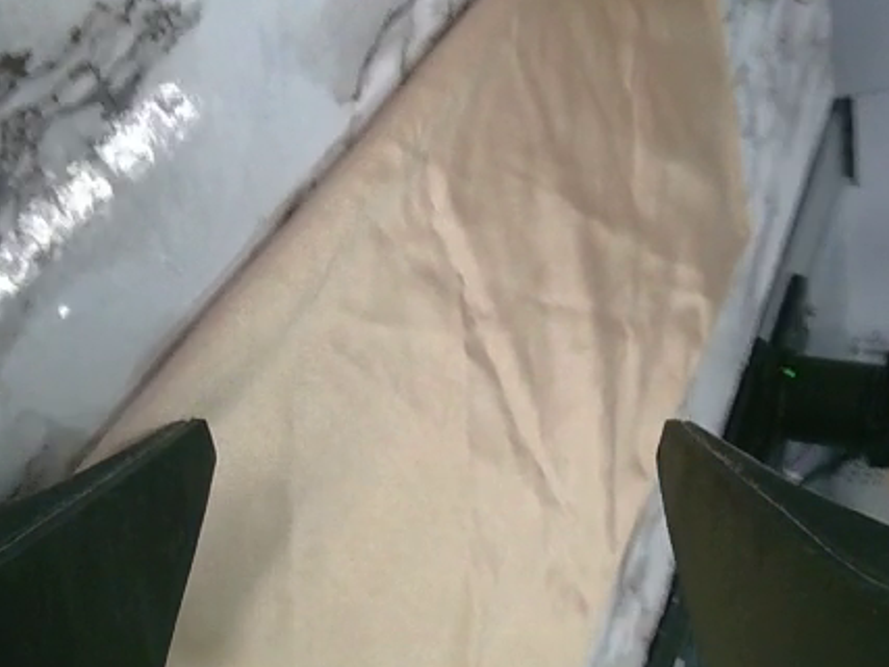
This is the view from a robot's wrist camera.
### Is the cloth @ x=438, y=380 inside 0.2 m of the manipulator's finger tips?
yep

